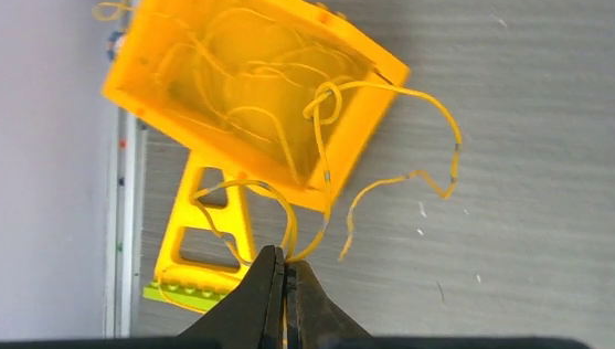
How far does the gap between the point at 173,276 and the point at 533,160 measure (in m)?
0.301

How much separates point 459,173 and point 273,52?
0.565ft

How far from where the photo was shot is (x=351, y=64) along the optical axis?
35.2cm

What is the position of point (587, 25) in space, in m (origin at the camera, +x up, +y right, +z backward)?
(0.101, 0.192, -0.336)

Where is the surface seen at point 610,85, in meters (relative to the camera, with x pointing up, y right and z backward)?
(0.060, 0.207, -0.335)

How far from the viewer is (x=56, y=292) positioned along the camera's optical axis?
0.432m

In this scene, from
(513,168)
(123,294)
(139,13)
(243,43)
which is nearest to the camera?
(139,13)

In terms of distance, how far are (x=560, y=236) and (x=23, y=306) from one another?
1.431 feet

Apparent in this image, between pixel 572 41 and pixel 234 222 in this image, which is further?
pixel 234 222

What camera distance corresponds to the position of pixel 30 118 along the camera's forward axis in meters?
0.386

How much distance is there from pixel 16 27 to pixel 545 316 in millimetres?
458

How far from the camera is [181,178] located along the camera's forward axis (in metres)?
0.415

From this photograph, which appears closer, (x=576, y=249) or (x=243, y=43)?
(x=576, y=249)

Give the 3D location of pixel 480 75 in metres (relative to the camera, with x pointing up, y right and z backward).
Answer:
(0.071, 0.126, -0.354)

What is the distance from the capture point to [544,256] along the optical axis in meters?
0.350

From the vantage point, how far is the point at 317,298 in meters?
0.099

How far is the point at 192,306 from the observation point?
394 mm

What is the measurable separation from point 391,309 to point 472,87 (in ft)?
0.596

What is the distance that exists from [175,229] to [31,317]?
15.2cm

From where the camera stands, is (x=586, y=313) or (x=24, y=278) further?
(x=24, y=278)

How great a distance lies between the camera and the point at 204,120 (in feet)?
1.220

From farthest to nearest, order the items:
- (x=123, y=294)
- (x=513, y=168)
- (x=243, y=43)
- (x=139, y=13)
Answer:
(x=123, y=294) → (x=243, y=43) → (x=513, y=168) → (x=139, y=13)

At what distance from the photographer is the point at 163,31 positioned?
353 millimetres
